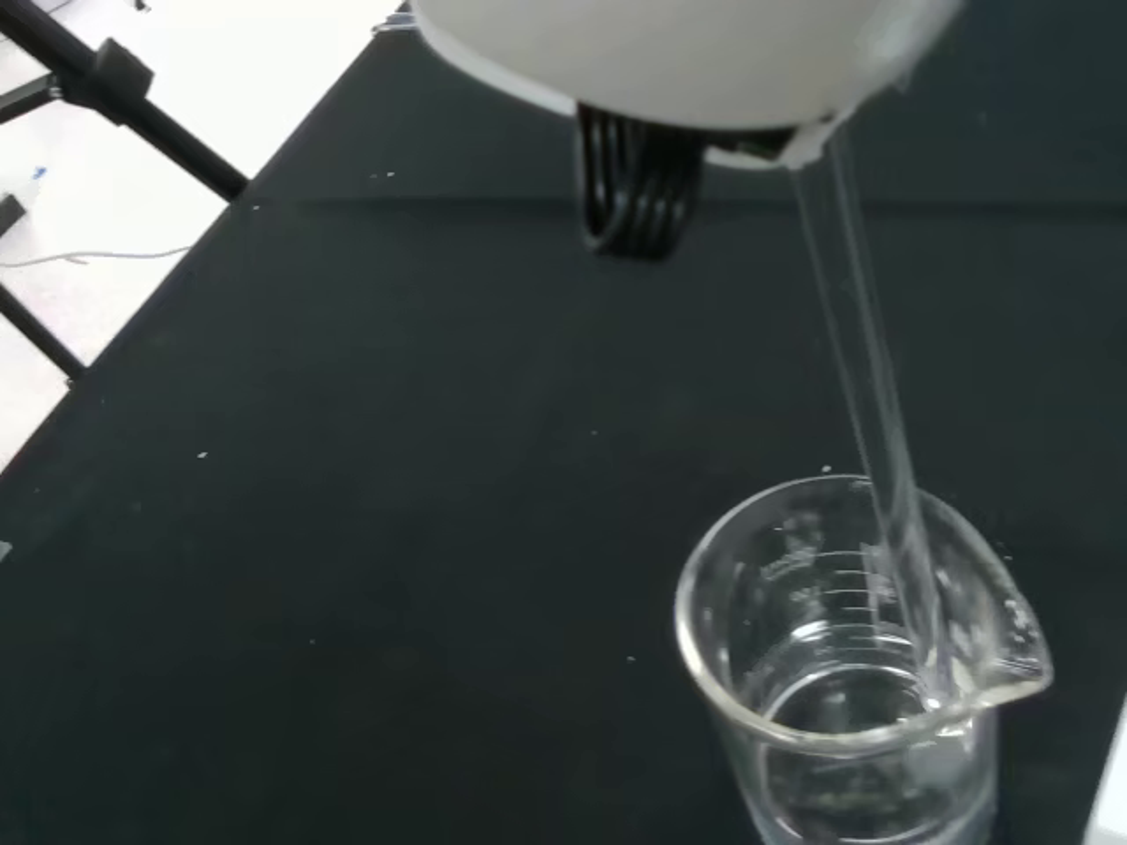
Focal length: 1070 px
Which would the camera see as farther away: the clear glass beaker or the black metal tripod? The black metal tripod.
